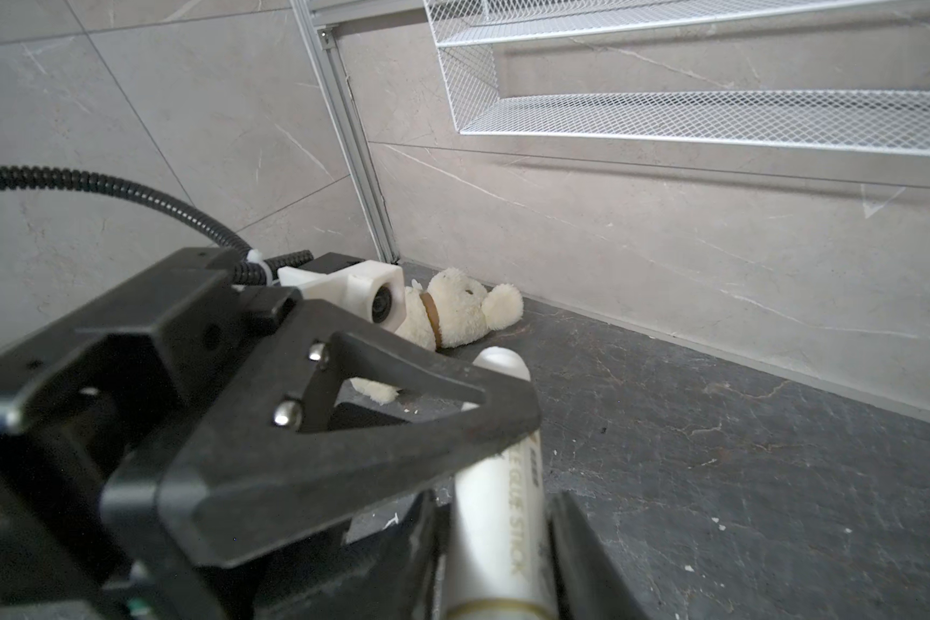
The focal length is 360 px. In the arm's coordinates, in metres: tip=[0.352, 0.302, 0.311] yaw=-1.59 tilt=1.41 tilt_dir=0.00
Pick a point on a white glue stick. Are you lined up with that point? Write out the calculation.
White glue stick: pixel (495, 535)
Going straight down, the gripper lands at: (490, 506)
Offset right in the image ~ 0.002 m
Offset up in the image ~ -0.012 m
Image right, in the arm's axes = (cos(yaw), sin(yaw)) = (cos(-1.59), sin(-1.59)) = (-0.019, -1.000)
Image up, in the arm's axes = (-sin(yaw), cos(yaw)) = (1.000, -0.019)
Move = offset right * image right + offset up * image up = 0.002 * (-0.019, -1.000) + (-0.012) * (1.000, -0.019) = (-0.012, -0.002) m
Target = tip + move = (0.352, 0.302) + (-0.012, -0.002) = (0.340, 0.300) m
Distance to move = sqrt((-0.012)**2 + (-0.002)**2) = 0.012 m
Lined up (within 0.02 m)? 0.012 < 0.02, so yes
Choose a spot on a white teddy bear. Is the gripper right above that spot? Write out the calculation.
White teddy bear: pixel (459, 312)
Going straight down, the gripper lands at: (490, 506)
Offset right in the image ~ -0.070 m
Offset up in the image ~ 0.364 m
Image right, in the arm's axes = (cos(yaw), sin(yaw)) = (cos(-1.59), sin(-1.59)) = (-0.019, -1.000)
Image up, in the arm's axes = (-sin(yaw), cos(yaw)) = (1.000, -0.019)
Move = offset right * image right + offset up * image up = -0.070 * (-0.019, -1.000) + 0.364 * (1.000, -0.019) = (0.365, 0.063) m
Target = tip + move = (0.352, 0.302) + (0.365, 0.063) = (0.717, 0.365) m
Distance to move = sqrt(0.365**2 + 0.063**2) = 0.370 m
Lined up (within 0.02 m)? 0.370 >= 0.02, so no
